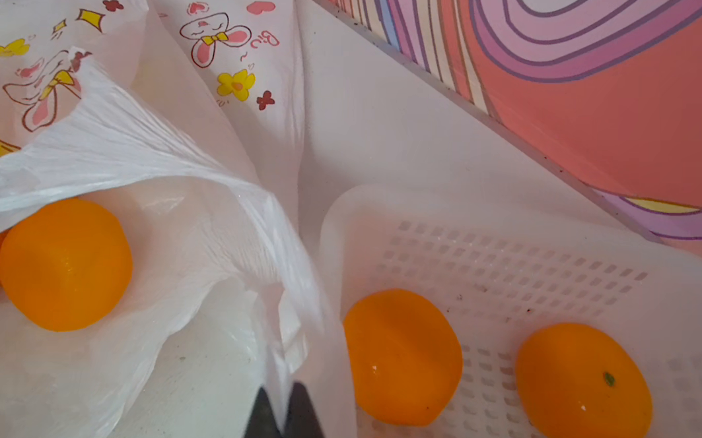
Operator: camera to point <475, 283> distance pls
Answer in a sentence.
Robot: Measured from the camera, point <475, 283> is 13.5 inches away.
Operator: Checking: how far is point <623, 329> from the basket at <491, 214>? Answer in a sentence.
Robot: A string stretched from point <623, 329> to the basket at <491, 214> would measure 5.4 inches.
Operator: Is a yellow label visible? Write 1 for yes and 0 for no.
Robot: 0
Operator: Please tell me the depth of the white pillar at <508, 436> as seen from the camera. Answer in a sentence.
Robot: This image doesn't seem to have a white pillar in it.
